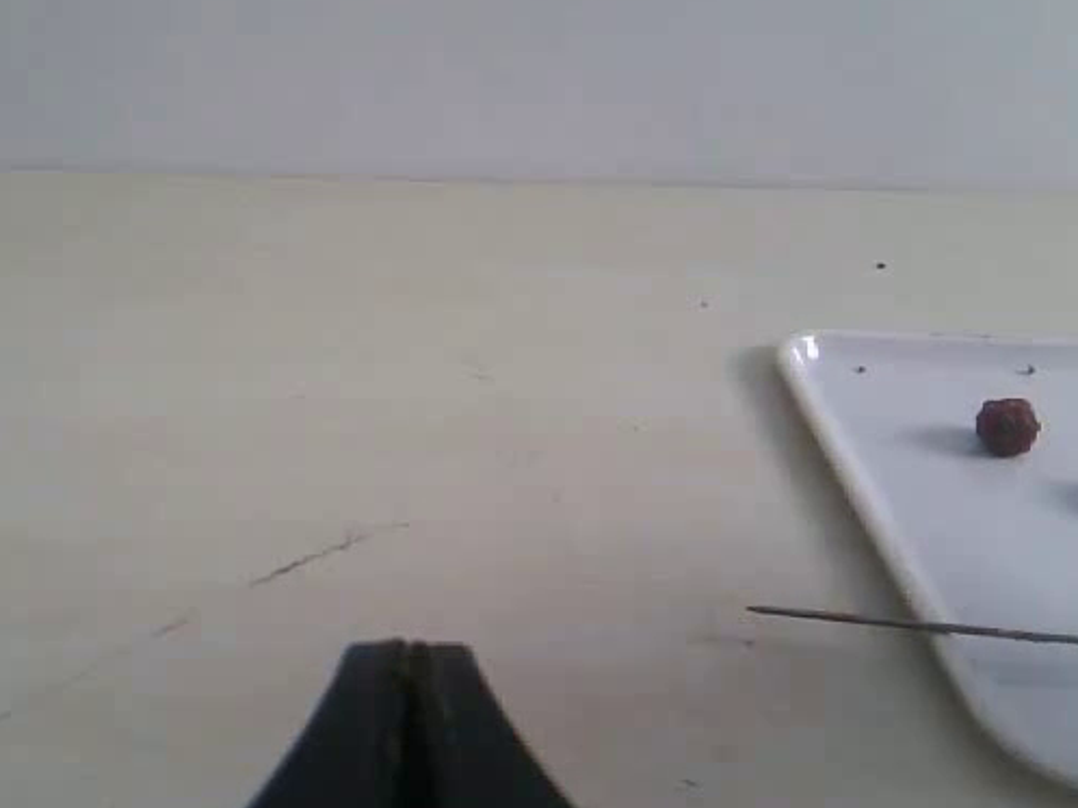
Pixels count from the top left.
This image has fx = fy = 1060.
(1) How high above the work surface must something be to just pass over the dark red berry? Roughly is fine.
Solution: 0.02 m
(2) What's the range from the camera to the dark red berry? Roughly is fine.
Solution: 0.45 m
